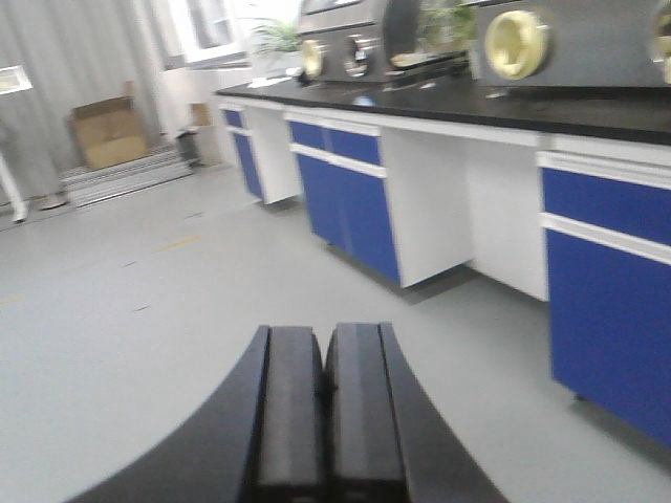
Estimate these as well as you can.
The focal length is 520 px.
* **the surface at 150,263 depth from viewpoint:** 2.8 m
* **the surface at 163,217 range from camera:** 3.5 m
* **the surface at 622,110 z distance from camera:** 1.0 m
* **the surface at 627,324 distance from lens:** 1.0 m
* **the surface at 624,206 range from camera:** 1.0 m
